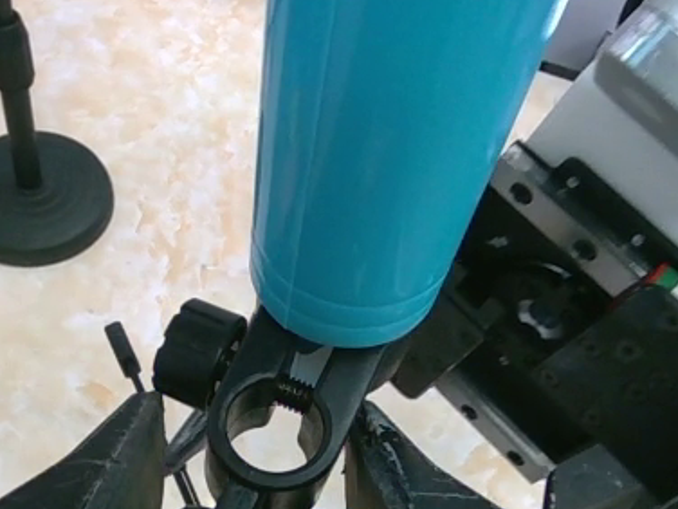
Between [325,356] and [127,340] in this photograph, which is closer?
[325,356]

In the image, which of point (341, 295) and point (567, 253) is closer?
point (341, 295)

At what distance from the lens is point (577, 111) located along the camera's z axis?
18.0 centimetres

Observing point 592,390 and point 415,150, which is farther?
point 592,390

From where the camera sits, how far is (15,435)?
1.403ft

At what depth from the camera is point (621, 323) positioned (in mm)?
189

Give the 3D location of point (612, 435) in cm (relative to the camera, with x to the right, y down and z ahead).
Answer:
(6.9, 4.6, 20.3)

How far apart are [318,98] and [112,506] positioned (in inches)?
2.15

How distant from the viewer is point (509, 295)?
0.22 metres

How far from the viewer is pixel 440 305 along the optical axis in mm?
226

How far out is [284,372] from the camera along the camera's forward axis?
125 millimetres

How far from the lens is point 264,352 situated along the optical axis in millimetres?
126

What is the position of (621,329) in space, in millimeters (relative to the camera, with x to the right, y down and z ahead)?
(65, 18, 189)

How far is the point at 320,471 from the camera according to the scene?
4.66 inches

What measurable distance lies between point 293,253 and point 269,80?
25 mm

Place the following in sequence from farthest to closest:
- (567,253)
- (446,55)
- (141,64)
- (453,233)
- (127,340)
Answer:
(141,64)
(127,340)
(567,253)
(453,233)
(446,55)

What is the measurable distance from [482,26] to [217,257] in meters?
0.46

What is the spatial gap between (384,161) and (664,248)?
110mm

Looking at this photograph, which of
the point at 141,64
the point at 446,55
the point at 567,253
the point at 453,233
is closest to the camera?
the point at 446,55

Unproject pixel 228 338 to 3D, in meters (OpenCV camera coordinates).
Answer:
(-0.019, 0.014, 0.129)

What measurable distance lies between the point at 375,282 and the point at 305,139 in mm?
25

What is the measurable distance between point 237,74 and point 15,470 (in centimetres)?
36.4

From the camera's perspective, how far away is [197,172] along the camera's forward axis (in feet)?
1.88
